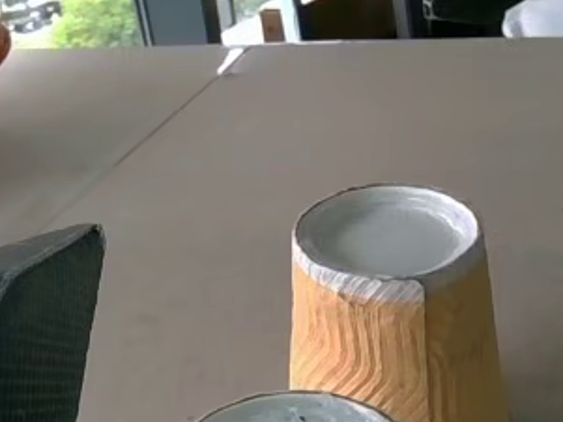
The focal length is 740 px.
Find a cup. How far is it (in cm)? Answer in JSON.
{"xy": [393, 320], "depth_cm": 19.2}
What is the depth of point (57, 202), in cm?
43.2
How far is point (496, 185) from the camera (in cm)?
38.7
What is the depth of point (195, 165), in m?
0.456
